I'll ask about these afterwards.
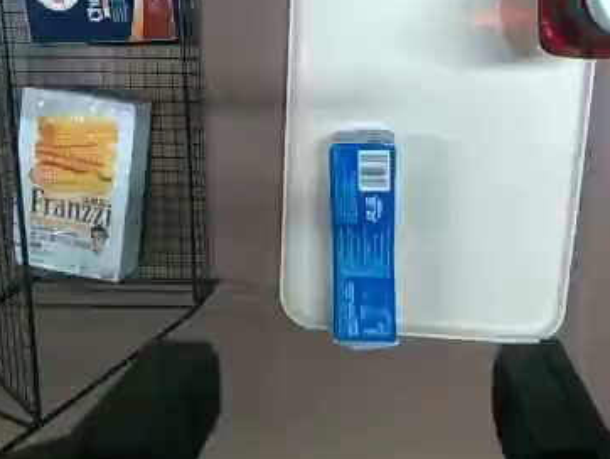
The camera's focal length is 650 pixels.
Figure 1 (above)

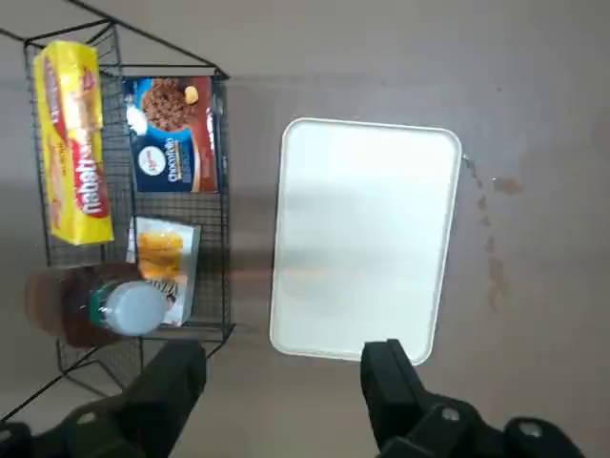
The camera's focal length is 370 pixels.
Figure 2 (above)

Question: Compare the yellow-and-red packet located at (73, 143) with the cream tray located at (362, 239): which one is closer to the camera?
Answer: the yellow-and-red packet

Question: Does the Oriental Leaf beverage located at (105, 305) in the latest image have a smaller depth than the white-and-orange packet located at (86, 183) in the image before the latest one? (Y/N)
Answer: Y

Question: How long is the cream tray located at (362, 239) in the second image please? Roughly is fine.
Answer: approximately 39 cm

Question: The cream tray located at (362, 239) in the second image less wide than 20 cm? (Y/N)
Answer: N

